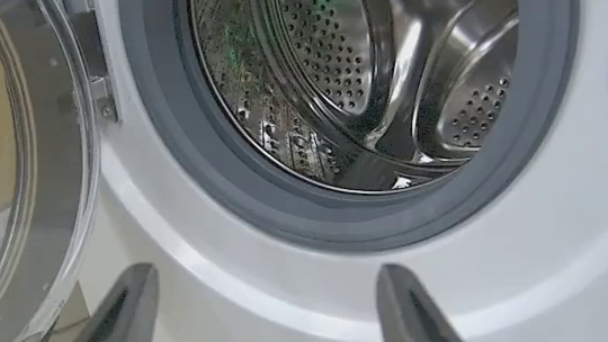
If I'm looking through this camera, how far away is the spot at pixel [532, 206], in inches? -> 14.8 inches
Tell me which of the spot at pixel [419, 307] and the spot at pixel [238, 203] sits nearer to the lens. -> the spot at pixel [419, 307]
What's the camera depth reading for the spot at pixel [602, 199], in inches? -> 13.9 inches
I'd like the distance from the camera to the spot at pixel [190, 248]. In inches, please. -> 21.2 inches
